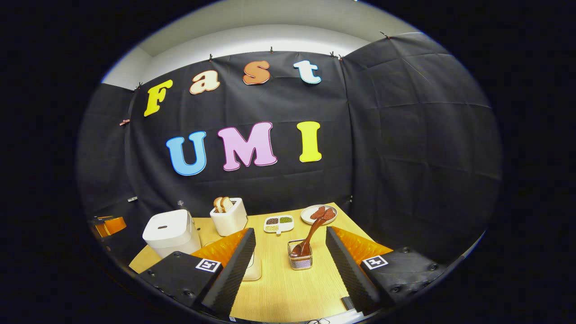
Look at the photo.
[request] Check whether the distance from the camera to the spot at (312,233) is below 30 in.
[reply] Yes
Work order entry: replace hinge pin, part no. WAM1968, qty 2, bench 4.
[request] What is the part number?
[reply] WAM1968
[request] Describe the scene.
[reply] A fisheye view shows a light wooden table in front of black cloth, with colourful letters spelling "Fast UMI" hung on it. On the table are a white box-like item, a white holder with what looks like bread, a clear container with a reddish-brown utensil in it, and a few other pale items. Two gripper fingers reach in from the bottom.
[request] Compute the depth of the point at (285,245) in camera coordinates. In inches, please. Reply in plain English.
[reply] The camera is 21.4 in from the point at (285,245).
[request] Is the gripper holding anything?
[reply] No, the gripper's jaws are open and nothing appears to be held between them.
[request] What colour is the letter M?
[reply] The letter M is pink.
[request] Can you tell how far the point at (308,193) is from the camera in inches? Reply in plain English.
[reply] It's about 40.2 in away.
